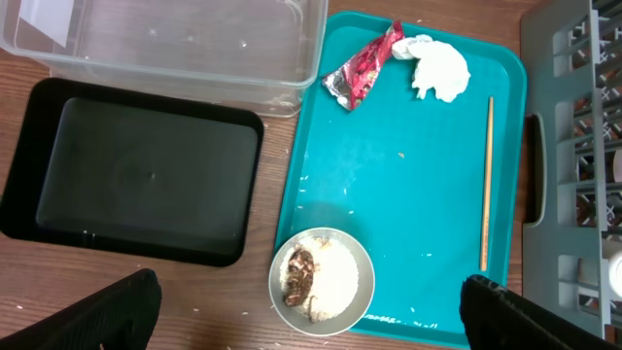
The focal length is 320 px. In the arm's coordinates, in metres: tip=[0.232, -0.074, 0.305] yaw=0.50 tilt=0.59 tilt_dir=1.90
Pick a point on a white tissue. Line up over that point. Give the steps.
White tissue: at (441, 72)
Going straight down, the gripper lands at: (284, 233)
Error right in the picture ~ 0.199 m
Error up in the picture ~ 0.207 m
Picture right, in the arm's axes = (cos(yaw), sin(yaw)) = (cos(0.50), sin(0.50)) = (0.878, 0.479)
Picture up, in the arm's axes = (-sin(yaw), cos(yaw)) = (-0.479, 0.878)
Move = error right * picture right + error up * picture up = 0.199 * (0.878, 0.479) + 0.207 * (-0.479, 0.878) = (0.076, 0.277) m
New position = tip + move = (0.232, -0.074) + (0.076, 0.277) = (0.308, 0.203) m
Distance to move = sqrt(0.076**2 + 0.277**2) = 0.287 m
Already lined up (within 0.02 m)? 0.287 >= 0.02, so no
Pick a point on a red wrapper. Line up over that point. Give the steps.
Red wrapper: at (348, 83)
Going straight down, the gripper lands at: (284, 233)
Error right in the picture ~ 0.078 m
Error up in the picture ~ 0.191 m
Picture right, in the arm's axes = (cos(yaw), sin(yaw)) = (cos(0.50), sin(0.50)) = (0.878, 0.479)
Picture up, in the arm's axes = (-sin(yaw), cos(yaw)) = (-0.479, 0.878)
Move = error right * picture right + error up * picture up = 0.078 * (0.878, 0.479) + 0.191 * (-0.479, 0.878) = (-0.023, 0.205) m
New position = tip + move = (0.232, -0.074) + (-0.023, 0.205) = (0.209, 0.131) m
Distance to move = sqrt((-0.023)**2 + 0.205**2) = 0.206 m
Already lined up (within 0.02 m)? 0.206 >= 0.02, so no
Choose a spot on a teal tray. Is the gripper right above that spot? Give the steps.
Teal tray: at (402, 202)
Going straight down, the gripper lands at: (284, 233)
Error right in the picture ~ 0.156 m
Error up in the picture ~ 0.040 m
Picture right, in the arm's axes = (cos(yaw), sin(yaw)) = (cos(0.50), sin(0.50)) = (0.878, 0.479)
Picture up, in the arm's axes = (-sin(yaw), cos(yaw)) = (-0.479, 0.878)
Move = error right * picture right + error up * picture up = 0.156 * (0.878, 0.479) + 0.040 * (-0.479, 0.878) = (0.118, 0.110) m
New position = tip + move = (0.232, -0.074) + (0.118, 0.110) = (0.350, 0.036) m
Distance to move = sqrt(0.118**2 + 0.110**2) = 0.161 m
Lined up (within 0.02 m)? 0.161 >= 0.02, so no
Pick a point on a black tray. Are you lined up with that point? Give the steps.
Black tray: at (132, 173)
Going straight down, the gripper lands at: (284, 233)
Error right in the picture ~ -0.188 m
Error up in the picture ~ 0.072 m
Picture right, in the arm's axes = (cos(yaw), sin(yaw)) = (cos(0.50), sin(0.50)) = (0.878, 0.479)
Picture up, in the arm's axes = (-sin(yaw), cos(yaw)) = (-0.479, 0.878)
Move = error right * picture right + error up * picture up = -0.188 * (0.878, 0.479) + 0.072 * (-0.479, 0.878) = (-0.200, -0.027) m
New position = tip + move = (0.232, -0.074) + (-0.200, -0.027) = (0.032, -0.101) m
Distance to move = sqrt((-0.200)**2 + (-0.027)**2) = 0.202 m
Lined up (within 0.02 m)? 0.202 >= 0.02, so no
